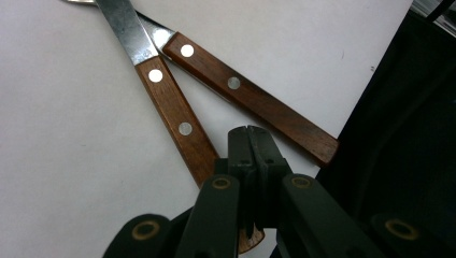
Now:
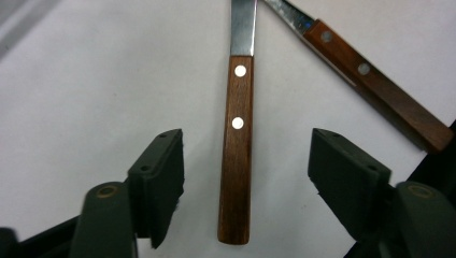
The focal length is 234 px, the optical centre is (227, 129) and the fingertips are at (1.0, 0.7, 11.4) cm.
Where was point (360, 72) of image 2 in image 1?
[230, 87]
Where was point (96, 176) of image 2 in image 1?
out of view
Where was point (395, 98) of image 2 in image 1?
[272, 112]
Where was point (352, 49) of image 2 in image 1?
[218, 62]
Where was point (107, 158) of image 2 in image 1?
out of view
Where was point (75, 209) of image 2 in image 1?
out of view
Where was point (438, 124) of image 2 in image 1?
[322, 135]
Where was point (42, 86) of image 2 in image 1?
out of view
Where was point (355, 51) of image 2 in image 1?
[222, 63]
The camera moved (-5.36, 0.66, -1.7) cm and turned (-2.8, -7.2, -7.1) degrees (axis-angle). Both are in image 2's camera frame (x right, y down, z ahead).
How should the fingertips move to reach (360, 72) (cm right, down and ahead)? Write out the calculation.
Same point in image 1: (230, 87)
Lens distortion: small
With the camera's turn undone = (230, 87) rotated by (2.8, 7.2, 7.1) degrees = (266, 77)
Disparity in x = 266 - 360 = -94 px
Pixels from centre = 266 - 227 = 39 px
Depth = (focal length × move right - pixels from centre × move ahead) / disparity = (234 × (-5.36) - 39 × (-1.7)) / (-94) = (-1254.24 - (-66.3)) / (-94) = -1187.94 / (-94) = 12.6 cm
Right of the camera = (x - centre x) × depth / focal length = (360 - 227) × 12.6 / 234 = 7.2 cm
Down from the camera = (y - centre y) × depth / focal length = (72 - 129) × 12.6 / 234 = -3.1 cm
From the fingertips = (right, down, depth) - fingertips = (7.2, -3.1, 12.6) - (1.0, 0.7, 11.4) = (6.2, -3.8, 1.2) cm
Is that point where the fingertips would close? no
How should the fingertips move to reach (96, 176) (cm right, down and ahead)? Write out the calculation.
Same point in image 1: out of view, so can't triangulate
Depth by eye ≈ 12.6 cm
Right of the camera = (x - centre x) × depth / focal length = (96 - 227) × 12.6 / 234 = -7.1 cm
Down from the camera = (y - centre y) × depth / focal length = (176 - 129) × 12.6 / 234 = 2.5 cm
From the fingertips = (right, down, depth) - fingertips = (-7.1, 2.5, 12.6) - (1.0, 0.7, 11.4) = (-8.1, 1.8, 1.2) cm
Is that point where the fingertips would close? no
